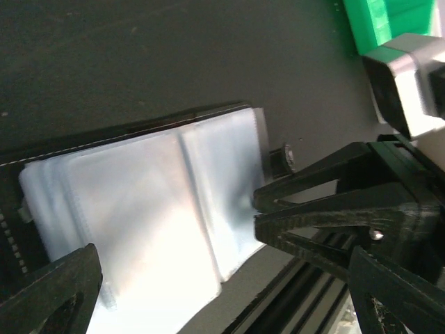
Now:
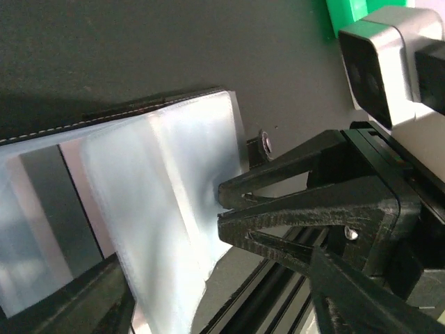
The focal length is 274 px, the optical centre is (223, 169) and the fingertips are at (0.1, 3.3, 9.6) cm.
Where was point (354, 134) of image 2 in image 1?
[380, 146]
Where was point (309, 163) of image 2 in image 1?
[337, 171]
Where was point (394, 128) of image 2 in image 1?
[413, 139]
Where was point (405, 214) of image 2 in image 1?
[426, 216]
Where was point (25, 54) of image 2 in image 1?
[95, 76]
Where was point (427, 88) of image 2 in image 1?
[442, 103]
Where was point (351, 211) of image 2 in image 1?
[375, 213]
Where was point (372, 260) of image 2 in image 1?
[396, 259]
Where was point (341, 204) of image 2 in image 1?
[365, 206]
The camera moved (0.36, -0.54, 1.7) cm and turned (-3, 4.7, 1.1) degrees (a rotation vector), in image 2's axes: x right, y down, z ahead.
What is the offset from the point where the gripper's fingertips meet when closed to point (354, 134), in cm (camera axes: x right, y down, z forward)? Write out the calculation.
Match in image 1: (380, 146)
Lens distortion: small
Corrected for the turn = (380, 146) rotated by (3, -4.7, -1.1) degrees = (352, 130)
Disparity in y = 130 - 134 = -4 px, too small to triangulate
Depth ≈ 15.5 cm
Right of the camera = (x - centre x) · depth / focal length = (354 - 223) · 15.5 / 274 = 7.4 cm
Down from the camera = (y - centre y) · depth / focal length = (134 - 169) · 15.5 / 274 = -2.0 cm
From the fingertips = (right, down, depth) - fingertips = (7.4, -2.0, 15.5) - (0.1, 3.3, 9.6) = (7.3, -5.3, 5.9) cm
Would closing now pinch that exact spot? no
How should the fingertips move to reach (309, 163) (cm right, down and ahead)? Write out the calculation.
Match in image 1: (337, 171)
Lens distortion: small
Corrected for the turn = (337, 171) rotated by (3, -4.7, -1.1) degrees = (311, 155)
Disparity in y = 155 - 163 = -8 px, too small to triangulate
Depth ≈ 15.7 cm
Right of the camera = (x - centre x) · depth / focal length = (309 - 223) · 15.7 / 274 = 4.9 cm
Down from the camera = (y - centre y) · depth / focal length = (163 - 169) · 15.7 / 274 = -0.3 cm
From the fingertips = (right, down, depth) - fingertips = (4.9, -0.3, 15.7) - (0.1, 3.3, 9.6) = (4.8, -3.6, 6.1) cm
Would closing now pinch that exact spot? no
